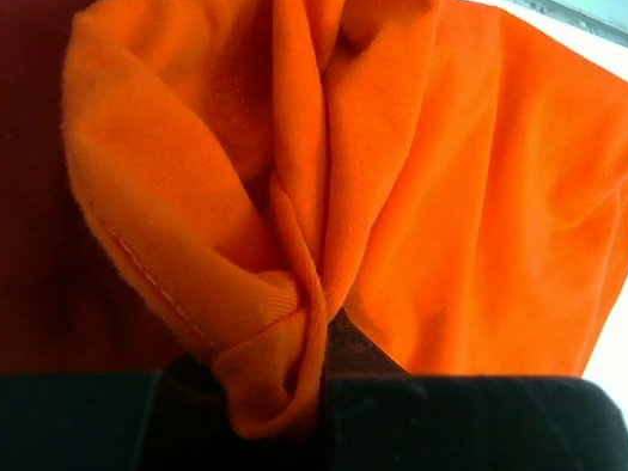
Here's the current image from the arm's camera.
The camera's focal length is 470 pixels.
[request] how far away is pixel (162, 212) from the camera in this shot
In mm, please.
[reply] 85
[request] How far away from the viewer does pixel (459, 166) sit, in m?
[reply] 0.162
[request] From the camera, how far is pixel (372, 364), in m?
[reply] 0.080
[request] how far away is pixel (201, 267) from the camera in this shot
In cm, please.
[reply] 8.2
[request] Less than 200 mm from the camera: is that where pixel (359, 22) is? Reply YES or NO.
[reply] YES
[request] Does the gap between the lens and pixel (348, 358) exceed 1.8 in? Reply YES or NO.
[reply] YES
